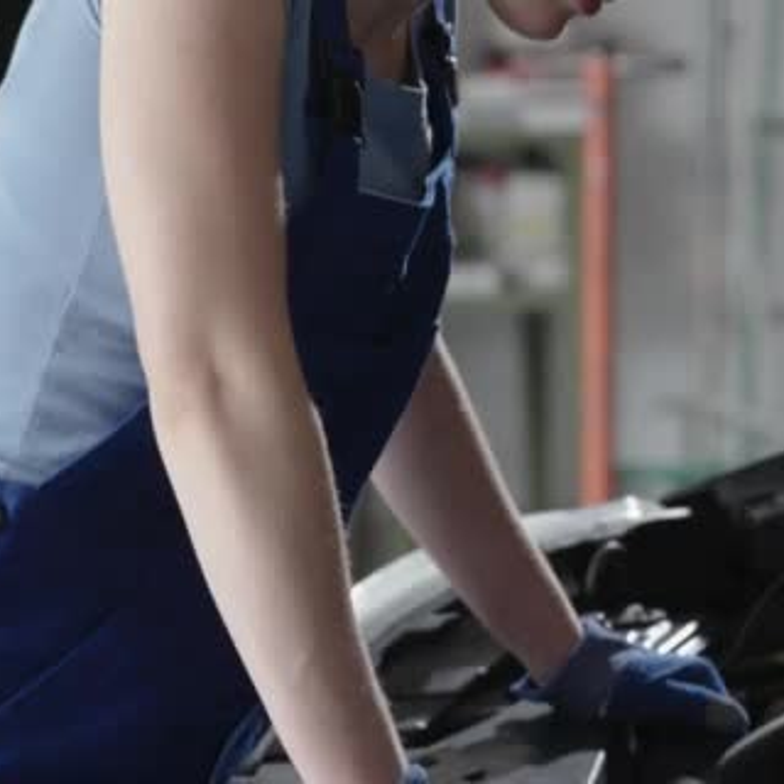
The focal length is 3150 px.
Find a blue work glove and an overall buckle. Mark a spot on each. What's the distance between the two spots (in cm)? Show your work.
Blue work glove: at (638, 687), depth: about 262.3 cm
Overall buckle: at (334, 94), depth: about 225.9 cm
Offset in the image plane: about 51.2 cm
Depth offset = 262.3 - 225.9 = 36.4 cm
Distance = sqrt(offset in the image plane^2 + depth offset^2) = sqrt(51.2^2 + 36.4^2) = 62.8 cm
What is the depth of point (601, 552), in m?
2.964
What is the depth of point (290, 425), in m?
2.150
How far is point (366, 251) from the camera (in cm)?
232.5
